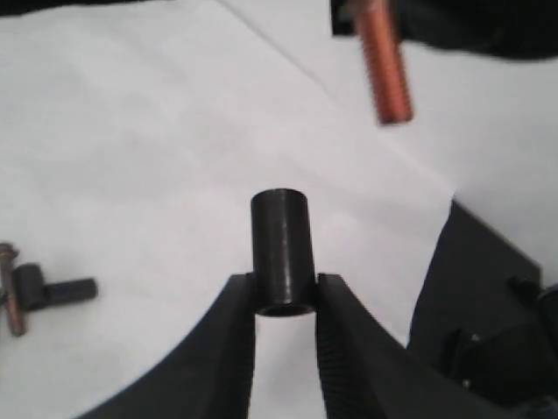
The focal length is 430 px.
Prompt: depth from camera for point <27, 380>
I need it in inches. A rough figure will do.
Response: 11 inches

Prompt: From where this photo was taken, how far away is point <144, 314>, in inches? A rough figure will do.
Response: 13 inches

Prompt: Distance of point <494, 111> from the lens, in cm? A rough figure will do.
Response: 60 centimeters

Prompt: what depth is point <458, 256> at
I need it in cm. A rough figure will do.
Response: 56 centimeters

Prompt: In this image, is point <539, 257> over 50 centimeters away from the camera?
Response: Yes

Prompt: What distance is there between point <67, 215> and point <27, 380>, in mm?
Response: 128 millimeters

